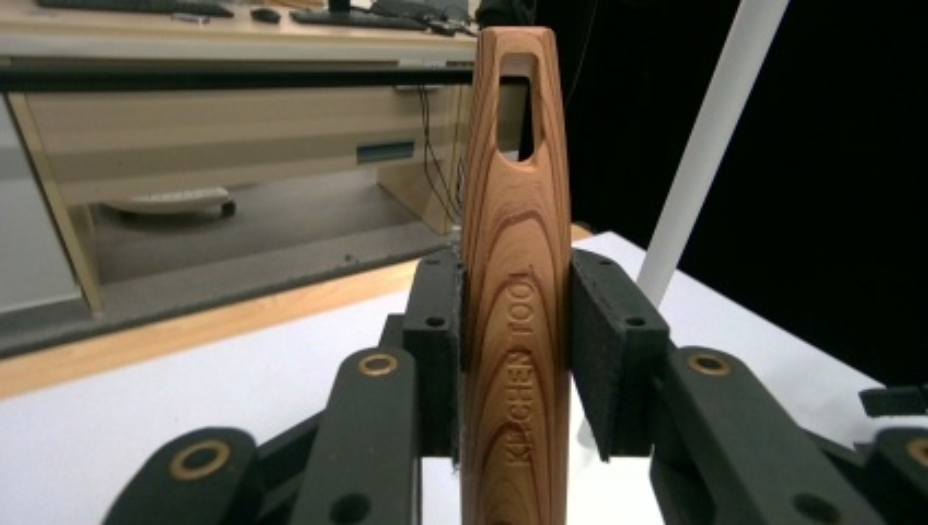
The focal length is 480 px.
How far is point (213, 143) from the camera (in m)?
1.324
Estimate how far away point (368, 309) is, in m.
0.506
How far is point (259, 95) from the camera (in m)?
1.326
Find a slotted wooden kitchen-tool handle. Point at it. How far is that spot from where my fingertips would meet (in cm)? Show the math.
Where the fingertips would meet: at (504, 294), depth: about 11.4 cm
Slotted wooden kitchen-tool handle: at (515, 272), depth: about 9.3 cm
Ahead = object depth - fingertip depth = 9.3 - 11.4 = -2.1 cm
Right of the fingertips: about 0.0 cm
Down from the fingertips: about -0.6 cm
Straight-line distance = sqrt(ahead^2 + right^2 + down^2) = sqrt((-2.1)^2 + 0.0^2 + (-0.6)^2) = 2.2 cm
